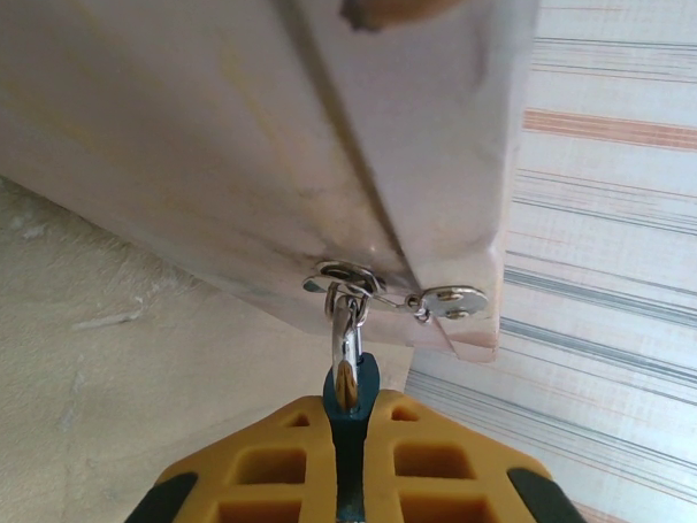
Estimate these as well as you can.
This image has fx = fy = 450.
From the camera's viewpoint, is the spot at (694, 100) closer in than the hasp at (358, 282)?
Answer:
No.
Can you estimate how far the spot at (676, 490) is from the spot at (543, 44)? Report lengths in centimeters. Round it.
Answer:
63 centimeters.
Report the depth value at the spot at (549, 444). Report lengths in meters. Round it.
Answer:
0.63 meters.
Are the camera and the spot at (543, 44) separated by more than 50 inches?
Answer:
No.
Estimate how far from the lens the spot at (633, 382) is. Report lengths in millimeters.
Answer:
597 millimeters.
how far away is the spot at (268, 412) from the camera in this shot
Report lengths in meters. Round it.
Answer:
0.26 meters.
